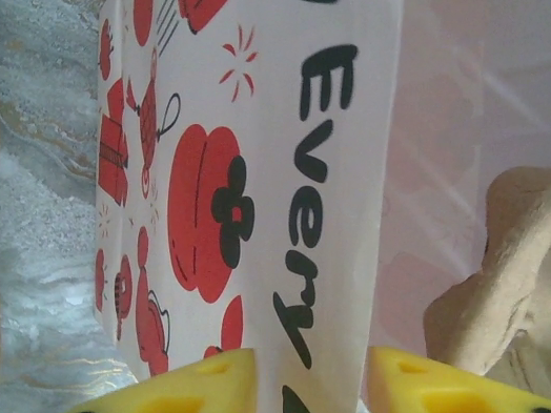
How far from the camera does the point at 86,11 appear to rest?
0.280 metres

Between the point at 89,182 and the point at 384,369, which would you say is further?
the point at 89,182

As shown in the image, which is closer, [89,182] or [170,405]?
[170,405]

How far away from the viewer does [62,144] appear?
10.91 inches

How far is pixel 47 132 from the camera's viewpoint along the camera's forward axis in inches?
10.72

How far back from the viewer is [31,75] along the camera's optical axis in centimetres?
26.6

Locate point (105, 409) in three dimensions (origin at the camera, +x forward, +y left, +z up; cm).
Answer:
(6.6, 2.7, -3.2)

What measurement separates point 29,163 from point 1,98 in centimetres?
4.1

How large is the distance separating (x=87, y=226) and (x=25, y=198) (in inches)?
1.58

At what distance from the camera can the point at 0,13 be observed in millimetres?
256

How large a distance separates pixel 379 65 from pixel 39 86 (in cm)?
26.9

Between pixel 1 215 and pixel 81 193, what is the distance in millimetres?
46

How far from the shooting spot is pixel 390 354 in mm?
81

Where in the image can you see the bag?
(247, 172)

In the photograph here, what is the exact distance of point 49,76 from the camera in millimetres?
271

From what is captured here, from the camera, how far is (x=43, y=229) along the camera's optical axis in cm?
27.4

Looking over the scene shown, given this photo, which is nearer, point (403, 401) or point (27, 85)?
point (403, 401)

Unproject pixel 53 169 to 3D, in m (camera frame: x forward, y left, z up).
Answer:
(0.275, 0.143, 0.024)
